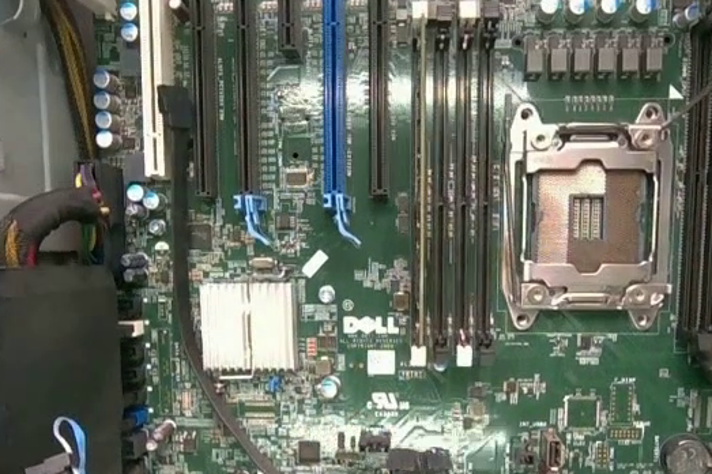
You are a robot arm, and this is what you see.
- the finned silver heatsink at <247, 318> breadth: 1.8 inches
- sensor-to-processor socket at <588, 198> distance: 9.7 inches
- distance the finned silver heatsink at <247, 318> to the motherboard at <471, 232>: 4.5 inches
